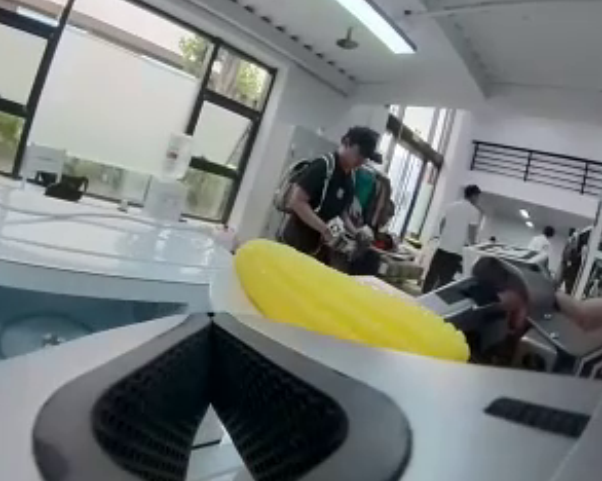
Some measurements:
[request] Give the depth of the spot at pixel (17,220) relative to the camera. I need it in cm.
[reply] Maybe 28.4 cm.
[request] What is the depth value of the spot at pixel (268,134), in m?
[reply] 3.711 m, roughly.
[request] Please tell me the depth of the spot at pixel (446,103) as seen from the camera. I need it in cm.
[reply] Somewhere near 344.0 cm.
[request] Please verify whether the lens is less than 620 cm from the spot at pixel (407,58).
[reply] Yes
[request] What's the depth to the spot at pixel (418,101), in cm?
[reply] Approximately 367.9 cm.
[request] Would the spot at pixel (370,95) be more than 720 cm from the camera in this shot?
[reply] No
